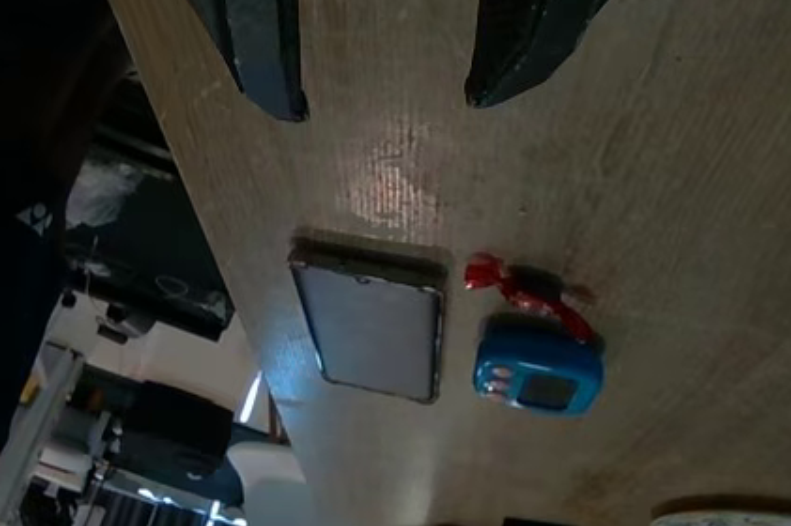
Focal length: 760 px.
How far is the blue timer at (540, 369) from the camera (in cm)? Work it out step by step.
Physical size: about 5.9 cm
Opposite edges: (477, 353), (602, 386)
Size in pixels = sqrt((602 - 477)^2 + (386 - 353)^2) = 129 px
Depth = focal length * physical size / size in pixels = 760 * 5.9 / 129 = 34.8 cm
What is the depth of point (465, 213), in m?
0.289
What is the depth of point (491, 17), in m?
0.100
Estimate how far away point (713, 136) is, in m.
0.220
